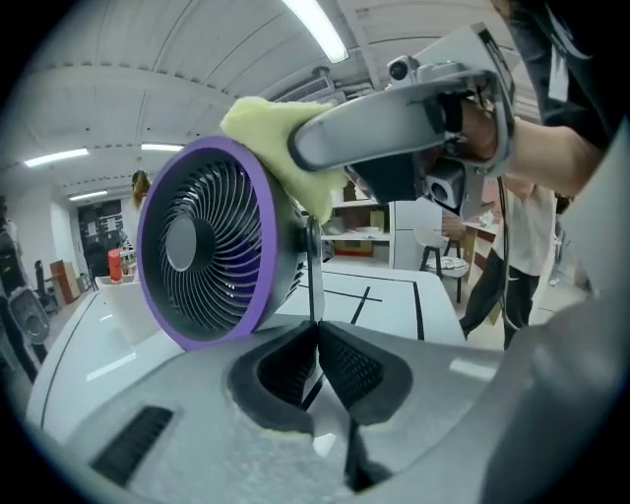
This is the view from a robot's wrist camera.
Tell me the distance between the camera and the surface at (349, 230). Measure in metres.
2.21 m
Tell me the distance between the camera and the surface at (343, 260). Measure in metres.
2.47 m
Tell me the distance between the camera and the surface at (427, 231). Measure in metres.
1.38 m
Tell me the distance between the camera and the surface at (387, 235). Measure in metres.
1.71 m
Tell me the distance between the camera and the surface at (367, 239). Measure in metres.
1.72 m
